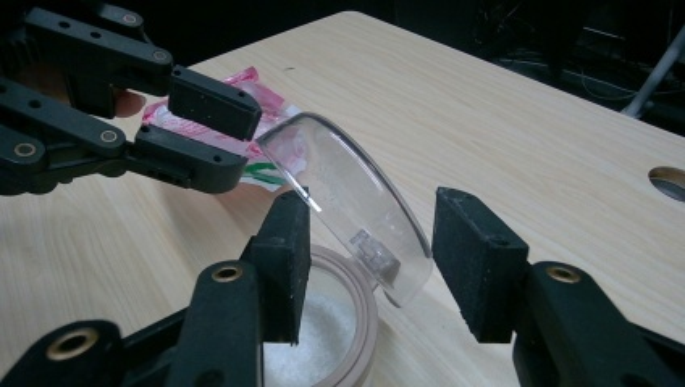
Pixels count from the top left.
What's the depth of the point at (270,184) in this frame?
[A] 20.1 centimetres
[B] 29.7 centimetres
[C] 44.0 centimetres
B
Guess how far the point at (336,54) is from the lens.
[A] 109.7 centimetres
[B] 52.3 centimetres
B
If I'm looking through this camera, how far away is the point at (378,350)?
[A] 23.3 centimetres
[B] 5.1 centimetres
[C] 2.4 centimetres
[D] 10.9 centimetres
A
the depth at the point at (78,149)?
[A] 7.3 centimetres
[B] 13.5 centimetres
B
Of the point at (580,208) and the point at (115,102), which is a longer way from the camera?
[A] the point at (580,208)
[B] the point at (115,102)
A
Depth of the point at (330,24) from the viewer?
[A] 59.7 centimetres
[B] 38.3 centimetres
A
